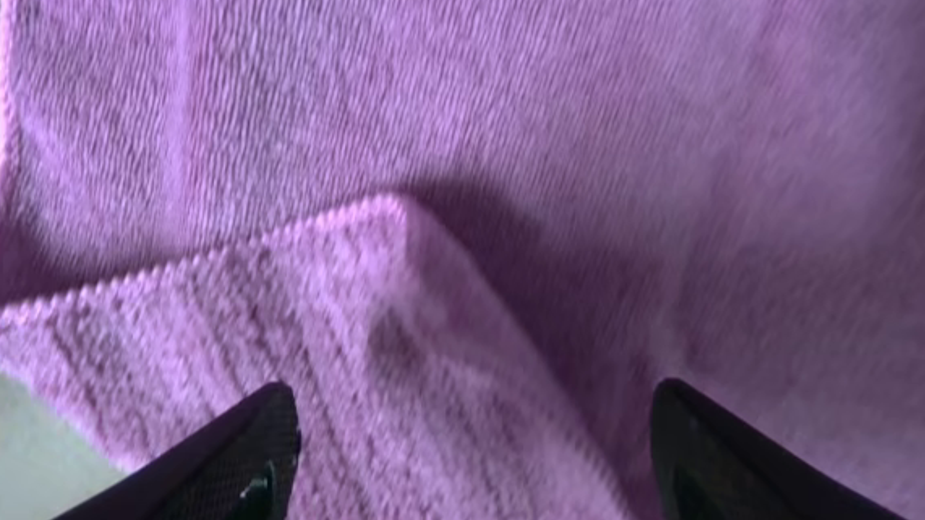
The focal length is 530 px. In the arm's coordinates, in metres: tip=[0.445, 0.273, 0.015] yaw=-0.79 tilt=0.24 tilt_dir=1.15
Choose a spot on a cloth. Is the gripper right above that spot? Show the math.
Cloth: pixel (674, 119)
Spot straight below the gripper: (472, 381)
Error right in the picture ≈ 0.038 m
Error up in the picture ≈ 0.054 m
Picture right, in the arm's axes = (cos(yaw), sin(yaw)) = (cos(-0.79), sin(-0.79)) = (0.704, -0.710)
Picture up, in the arm's axes = (-sin(yaw), cos(yaw)) = (0.710, 0.704)
Move = error right * picture right + error up * picture up = 0.038 * (0.704, -0.710) + 0.054 * (0.710, 0.704) = (0.065, 0.011) m
Target = tip + move = (0.445, 0.273) + (0.065, 0.011) = (0.510, 0.284) m
Distance to move = sqrt(0.065^2 + 0.011^2) = 0.066 m
Lined up (within 0.02 m)? 0.066 >= 0.02, so no
